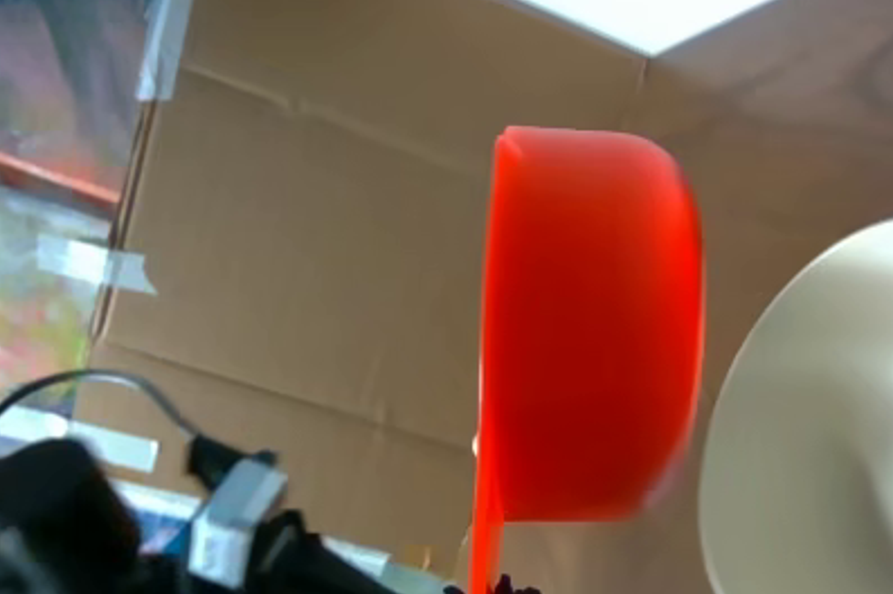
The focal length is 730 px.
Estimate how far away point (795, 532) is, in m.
0.327
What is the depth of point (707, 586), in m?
0.490
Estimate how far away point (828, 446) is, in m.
0.340
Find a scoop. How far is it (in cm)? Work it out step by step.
Position in the image: (594, 244)
Opposite edges: (483, 393), (694, 404)
Size in the image = sqrt((694 - 483)**2 + (404 - 393)**2) = 211 px
Physical size ~ 2.6 cm
Distance from the camera = focal length * physical size / size in the image = 730 * 2.6 / 211 = 9.0 cm
